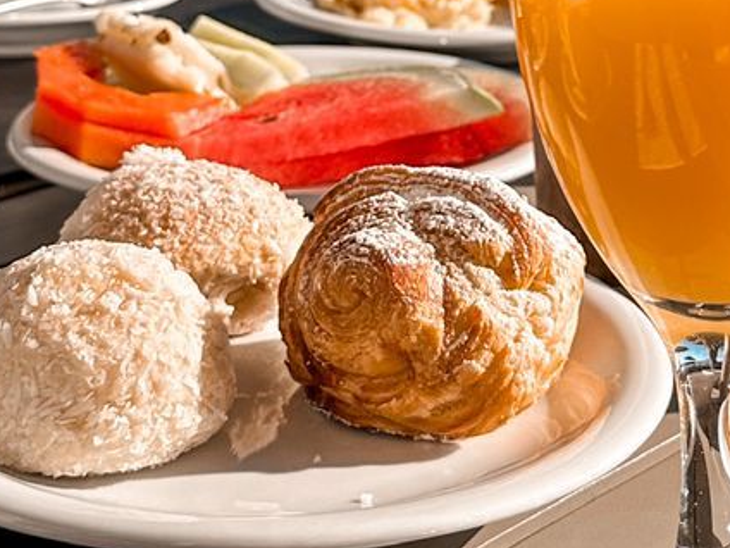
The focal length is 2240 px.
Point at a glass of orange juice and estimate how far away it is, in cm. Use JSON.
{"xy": [717, 185], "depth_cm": 43.2}
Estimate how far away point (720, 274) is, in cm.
43.6
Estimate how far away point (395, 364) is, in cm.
47.3
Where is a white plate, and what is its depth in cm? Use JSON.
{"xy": [298, 455], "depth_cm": 48.8}
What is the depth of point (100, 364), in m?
0.465
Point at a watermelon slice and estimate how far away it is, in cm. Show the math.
Pixel: (367, 124)
Endpoints: (183, 149), (527, 105)
Apparent size = √((527 − 183)² + (149 − 105)²) = 347 px
True size ≈ 10.2 cm
Distance from the camera = focal length × true size ÷ apparent size = 2240 × 10.2 ÷ 347 = 65.8 cm
